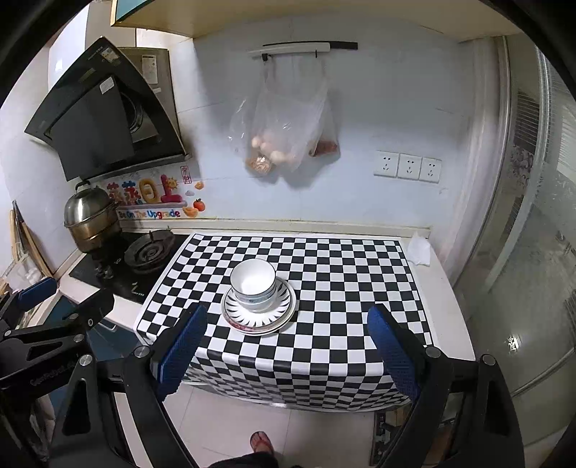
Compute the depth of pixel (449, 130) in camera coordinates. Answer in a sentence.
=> Pixel (449, 130) lies at roughly 52.6 cm from the camera.
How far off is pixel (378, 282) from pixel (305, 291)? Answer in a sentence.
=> The estimated distance from pixel (378, 282) to pixel (305, 291) is 22.8 cm.
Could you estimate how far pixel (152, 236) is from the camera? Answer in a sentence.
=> The estimated depth of pixel (152, 236) from the camera is 85.6 cm.
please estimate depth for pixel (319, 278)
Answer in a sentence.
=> Along the camera's viewing axis, pixel (319, 278) is 67.1 cm out.
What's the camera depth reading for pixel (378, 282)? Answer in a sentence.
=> The camera is separated from pixel (378, 282) by 63.6 cm.
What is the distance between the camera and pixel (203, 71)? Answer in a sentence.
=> Looking through the camera, pixel (203, 71) is about 54.6 cm away.
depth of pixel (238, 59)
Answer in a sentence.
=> The photo places pixel (238, 59) at a depth of 51.5 cm.
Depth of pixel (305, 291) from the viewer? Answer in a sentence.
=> From where the picture was taken, pixel (305, 291) is about 63.6 cm away.
